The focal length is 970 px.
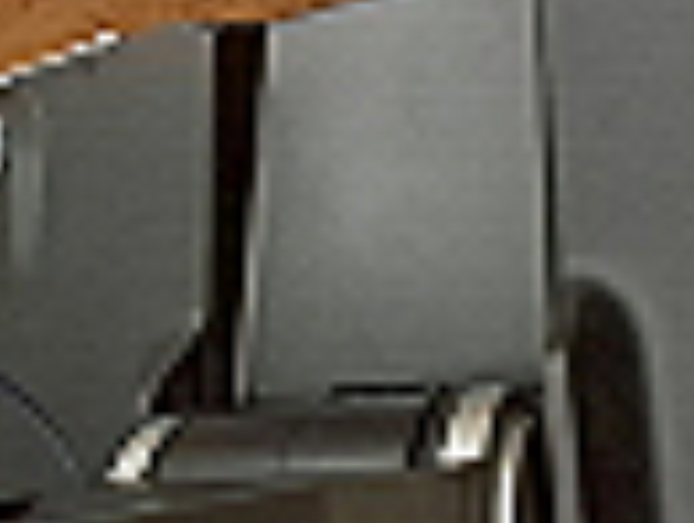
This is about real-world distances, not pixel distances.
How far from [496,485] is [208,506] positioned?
139mm

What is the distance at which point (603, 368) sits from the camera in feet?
1.346

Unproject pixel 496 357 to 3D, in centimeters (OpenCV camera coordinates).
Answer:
(7.2, 4.6, 45.9)

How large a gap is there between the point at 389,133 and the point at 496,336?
133 millimetres

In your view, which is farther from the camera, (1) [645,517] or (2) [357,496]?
(1) [645,517]

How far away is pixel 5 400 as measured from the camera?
0.573 metres

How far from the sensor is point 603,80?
1.452ft

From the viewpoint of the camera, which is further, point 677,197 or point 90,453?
point 90,453

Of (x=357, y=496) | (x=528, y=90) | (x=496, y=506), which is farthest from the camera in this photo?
(x=528, y=90)

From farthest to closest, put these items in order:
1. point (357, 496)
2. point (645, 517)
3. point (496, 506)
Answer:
point (645, 517), point (496, 506), point (357, 496)

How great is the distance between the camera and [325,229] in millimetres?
528

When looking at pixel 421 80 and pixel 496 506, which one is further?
pixel 421 80

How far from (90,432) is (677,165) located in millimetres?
338

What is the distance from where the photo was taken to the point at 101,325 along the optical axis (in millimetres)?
549

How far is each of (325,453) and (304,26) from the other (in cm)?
30.2

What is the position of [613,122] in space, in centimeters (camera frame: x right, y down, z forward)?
(12.1, -6.3, 43.5)

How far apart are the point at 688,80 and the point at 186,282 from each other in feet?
0.900

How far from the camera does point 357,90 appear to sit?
543mm

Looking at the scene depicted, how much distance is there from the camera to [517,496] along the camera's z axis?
341mm

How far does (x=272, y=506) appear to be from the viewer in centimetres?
25.3

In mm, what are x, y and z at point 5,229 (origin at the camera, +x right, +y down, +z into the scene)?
(-205, -19, 597)

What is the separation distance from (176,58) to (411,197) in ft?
0.534

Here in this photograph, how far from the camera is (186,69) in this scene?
55.8cm
